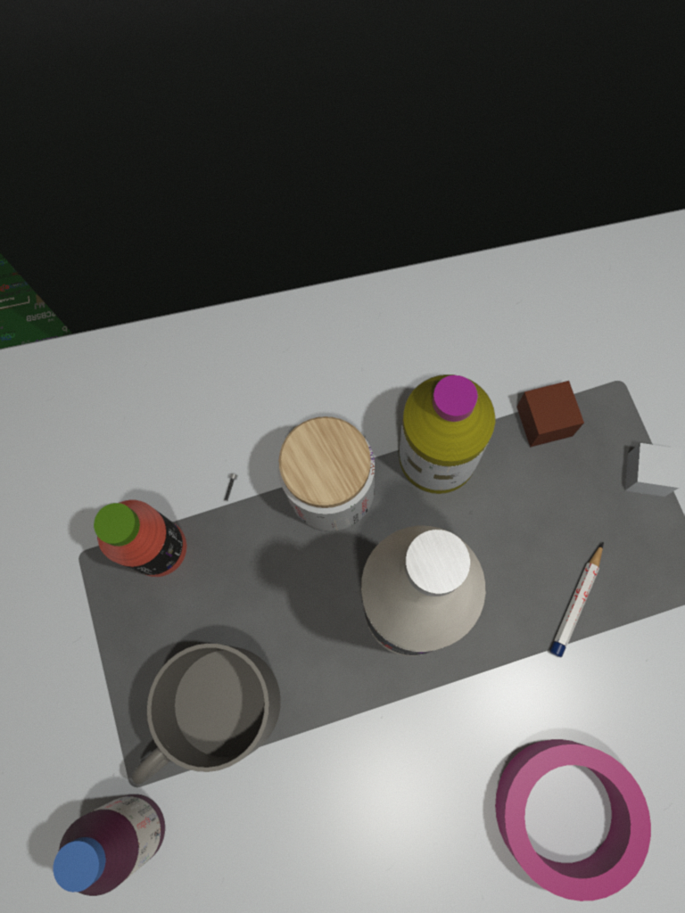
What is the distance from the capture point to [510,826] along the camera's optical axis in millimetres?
568

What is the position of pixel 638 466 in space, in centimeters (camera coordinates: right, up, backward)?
(24.6, -0.9, -65.0)

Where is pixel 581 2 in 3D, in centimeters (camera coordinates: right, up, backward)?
(23.2, 44.0, -75.5)

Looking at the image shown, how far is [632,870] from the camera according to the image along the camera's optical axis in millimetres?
557

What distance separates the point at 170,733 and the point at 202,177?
1.987ft

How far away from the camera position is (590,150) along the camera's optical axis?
99.4cm

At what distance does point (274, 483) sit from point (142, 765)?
251 millimetres

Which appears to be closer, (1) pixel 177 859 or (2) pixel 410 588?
(2) pixel 410 588

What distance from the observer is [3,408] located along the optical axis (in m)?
0.722

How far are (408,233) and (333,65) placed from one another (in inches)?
13.78

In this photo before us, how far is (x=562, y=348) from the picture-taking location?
28.19 inches

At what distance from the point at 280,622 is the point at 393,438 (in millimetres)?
190

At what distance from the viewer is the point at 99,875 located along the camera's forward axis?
0.510 m

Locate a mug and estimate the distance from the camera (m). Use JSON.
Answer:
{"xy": [210, 709], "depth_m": 0.639}

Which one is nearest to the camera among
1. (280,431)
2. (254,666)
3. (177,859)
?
(254,666)

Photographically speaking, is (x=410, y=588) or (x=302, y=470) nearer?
(x=410, y=588)

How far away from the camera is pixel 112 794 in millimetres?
629

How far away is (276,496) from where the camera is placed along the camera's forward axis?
0.688 meters
